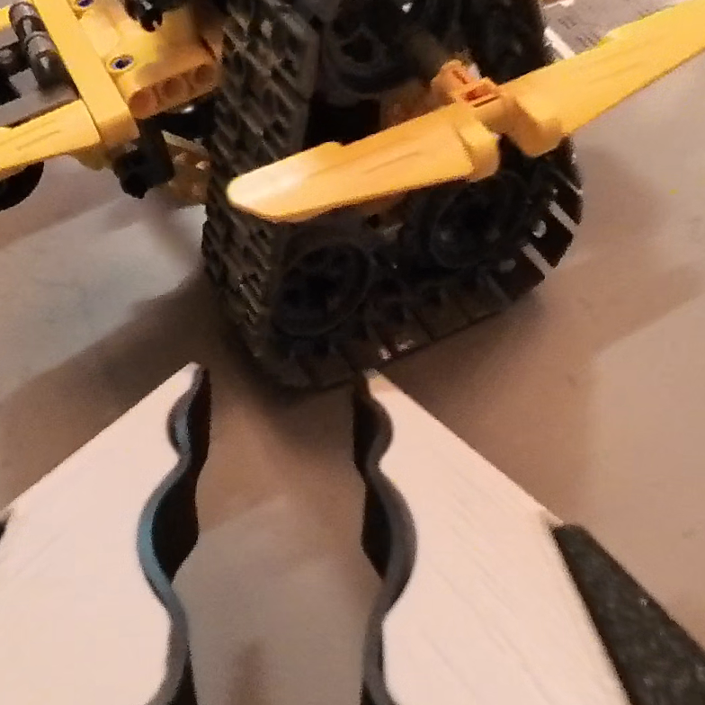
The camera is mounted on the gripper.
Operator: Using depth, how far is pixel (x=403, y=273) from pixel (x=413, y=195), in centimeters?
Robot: Just about 3.2 cm.
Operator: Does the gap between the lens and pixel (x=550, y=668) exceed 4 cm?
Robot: yep
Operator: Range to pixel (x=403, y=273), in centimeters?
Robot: Estimated at 21.8 cm.
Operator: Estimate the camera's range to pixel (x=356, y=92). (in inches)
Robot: About 6.1 in from the camera.
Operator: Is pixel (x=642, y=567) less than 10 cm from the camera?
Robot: nope
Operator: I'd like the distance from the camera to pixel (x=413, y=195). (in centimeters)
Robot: That's 19.0 cm.
